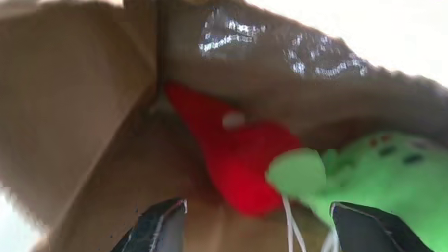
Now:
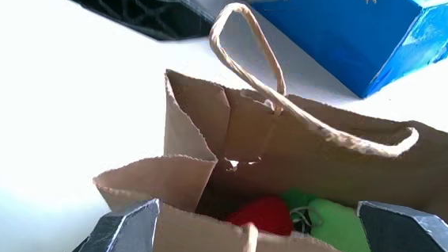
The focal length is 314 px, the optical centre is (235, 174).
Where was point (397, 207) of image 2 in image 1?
on the gripper
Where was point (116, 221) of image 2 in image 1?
on the gripper
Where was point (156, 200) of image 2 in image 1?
on the gripper
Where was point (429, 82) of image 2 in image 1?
out of view
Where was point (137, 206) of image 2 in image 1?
on the gripper
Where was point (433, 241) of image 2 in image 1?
on the gripper
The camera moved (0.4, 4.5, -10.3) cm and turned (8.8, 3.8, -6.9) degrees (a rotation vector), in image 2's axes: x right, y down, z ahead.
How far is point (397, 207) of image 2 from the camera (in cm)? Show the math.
Same point in image 1: it moves with the camera, so can't triangulate
Estimated depth ≈ 8.8 cm
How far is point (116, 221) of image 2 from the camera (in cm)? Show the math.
Same point in image 1: it moves with the camera, so can't triangulate
Estimated depth ≈ 7.5 cm
